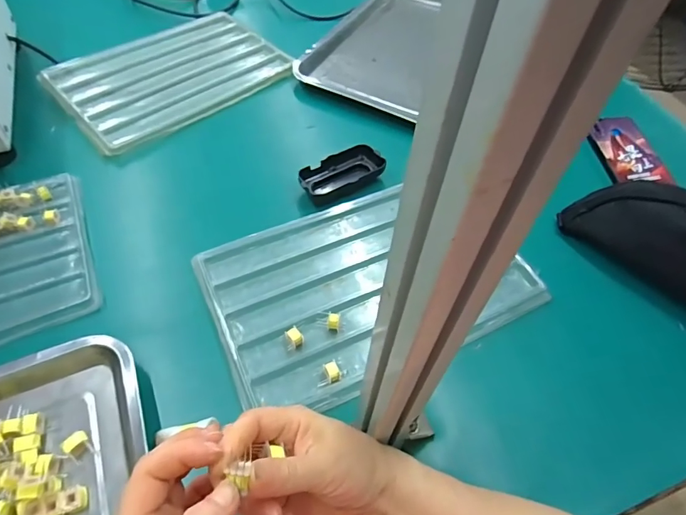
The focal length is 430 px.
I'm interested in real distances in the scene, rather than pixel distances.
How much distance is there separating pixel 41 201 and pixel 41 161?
0.293 feet

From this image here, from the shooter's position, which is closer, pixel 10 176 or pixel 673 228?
pixel 673 228

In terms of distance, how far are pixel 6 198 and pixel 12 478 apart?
0.327 metres

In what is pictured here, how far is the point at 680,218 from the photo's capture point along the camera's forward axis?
0.433 meters

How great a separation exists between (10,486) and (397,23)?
0.894 m

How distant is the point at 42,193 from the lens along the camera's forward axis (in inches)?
20.03

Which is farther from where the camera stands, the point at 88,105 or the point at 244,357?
the point at 88,105

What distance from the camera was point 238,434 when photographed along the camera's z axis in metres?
0.242

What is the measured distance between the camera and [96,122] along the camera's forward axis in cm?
58.3

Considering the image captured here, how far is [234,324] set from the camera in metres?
0.423

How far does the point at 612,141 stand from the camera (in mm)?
593

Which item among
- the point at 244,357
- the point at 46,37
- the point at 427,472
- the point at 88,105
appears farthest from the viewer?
the point at 46,37

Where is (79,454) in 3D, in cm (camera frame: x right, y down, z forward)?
(-21.0, 15.6, 34.4)

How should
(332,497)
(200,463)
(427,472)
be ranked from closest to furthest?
(200,463) < (332,497) < (427,472)

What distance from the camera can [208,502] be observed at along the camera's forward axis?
207mm

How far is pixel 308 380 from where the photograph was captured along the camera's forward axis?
396 mm

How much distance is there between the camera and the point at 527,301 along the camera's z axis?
44.9 centimetres

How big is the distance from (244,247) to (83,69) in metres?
0.428

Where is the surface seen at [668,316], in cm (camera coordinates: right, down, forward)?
(33.5, 6.1, 44.5)

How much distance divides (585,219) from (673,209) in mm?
77

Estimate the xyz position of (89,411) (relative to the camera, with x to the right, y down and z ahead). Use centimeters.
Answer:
(-21.6, 13.1, 36.9)

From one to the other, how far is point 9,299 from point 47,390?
4.80 inches

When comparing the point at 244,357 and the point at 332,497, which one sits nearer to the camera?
the point at 332,497
